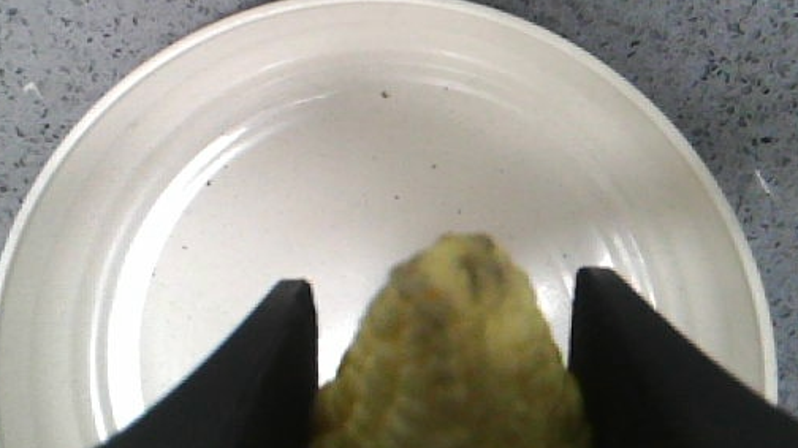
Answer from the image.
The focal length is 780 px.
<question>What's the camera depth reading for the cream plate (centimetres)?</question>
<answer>22.5 cm</answer>
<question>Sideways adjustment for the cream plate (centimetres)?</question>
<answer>3.7 cm to the left</answer>
